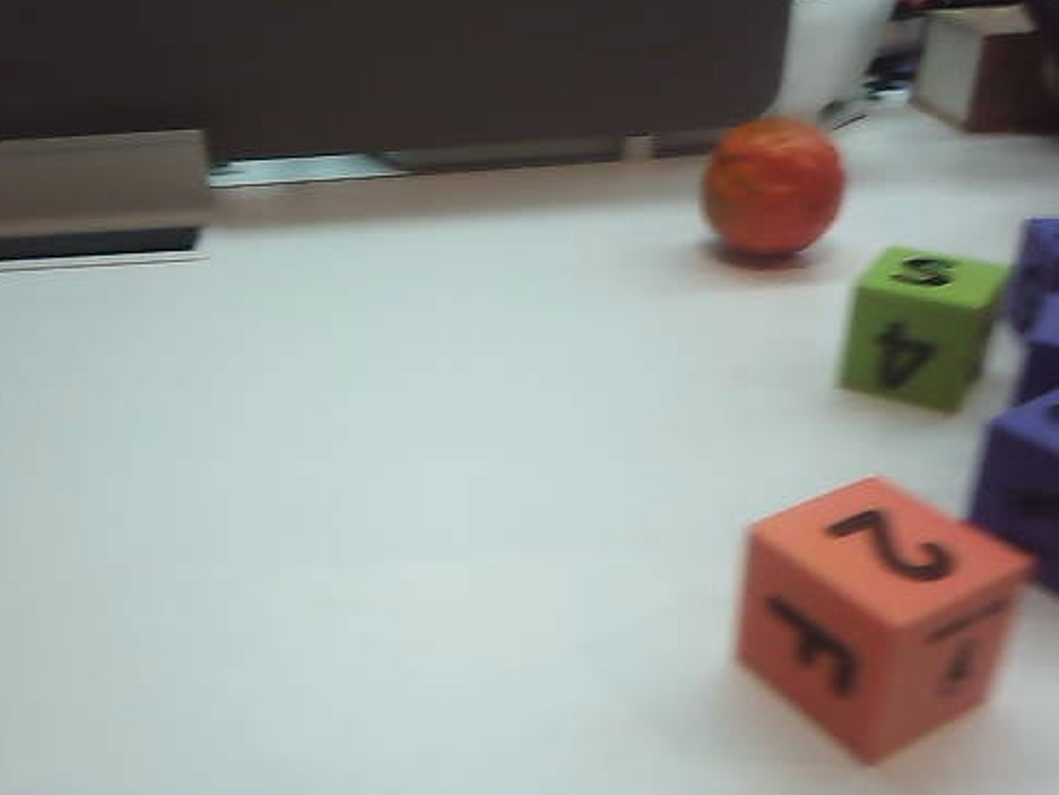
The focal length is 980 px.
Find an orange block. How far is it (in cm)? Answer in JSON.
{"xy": [878, 614], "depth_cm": 24.4}
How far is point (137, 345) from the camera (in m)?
0.526
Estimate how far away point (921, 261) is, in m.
0.430
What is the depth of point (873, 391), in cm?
43.4
